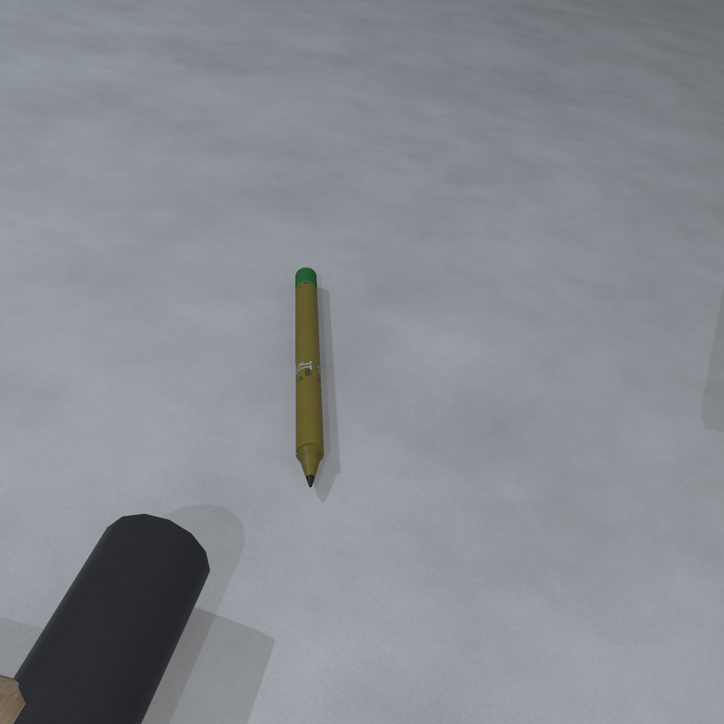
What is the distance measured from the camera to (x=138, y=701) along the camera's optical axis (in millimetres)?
177

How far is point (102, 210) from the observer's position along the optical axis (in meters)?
0.39

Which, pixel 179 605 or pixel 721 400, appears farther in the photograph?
pixel 721 400

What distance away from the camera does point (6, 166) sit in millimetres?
408

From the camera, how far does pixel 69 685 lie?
6.64 inches

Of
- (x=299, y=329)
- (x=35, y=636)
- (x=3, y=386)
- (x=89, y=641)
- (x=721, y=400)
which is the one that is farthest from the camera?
(x=721, y=400)

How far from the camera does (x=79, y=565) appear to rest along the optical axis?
22.6 cm

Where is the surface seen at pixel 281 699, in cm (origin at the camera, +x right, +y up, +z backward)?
(-1.8, -7.6, -20.4)

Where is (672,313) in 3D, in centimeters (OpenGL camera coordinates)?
(13.7, 2.1, -39.7)

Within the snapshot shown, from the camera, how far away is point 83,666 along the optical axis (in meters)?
0.17

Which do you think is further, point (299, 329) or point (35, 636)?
point (299, 329)

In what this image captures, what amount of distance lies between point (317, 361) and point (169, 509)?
8.1 centimetres

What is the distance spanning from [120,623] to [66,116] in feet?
1.16

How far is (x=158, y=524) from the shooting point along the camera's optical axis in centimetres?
20.6

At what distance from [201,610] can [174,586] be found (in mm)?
26

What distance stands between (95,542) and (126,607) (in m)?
0.05

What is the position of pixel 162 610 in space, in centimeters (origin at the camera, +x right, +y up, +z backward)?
(-4.2, -5.3, -19.1)

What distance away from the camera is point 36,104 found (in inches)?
18.73

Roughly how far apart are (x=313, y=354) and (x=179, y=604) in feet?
0.41

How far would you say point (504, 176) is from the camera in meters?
0.50

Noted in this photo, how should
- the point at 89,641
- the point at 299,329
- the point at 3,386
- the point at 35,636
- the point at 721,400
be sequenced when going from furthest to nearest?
the point at 721,400
the point at 299,329
the point at 3,386
the point at 35,636
the point at 89,641

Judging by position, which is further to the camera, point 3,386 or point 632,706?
point 3,386

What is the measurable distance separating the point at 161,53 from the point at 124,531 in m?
0.45
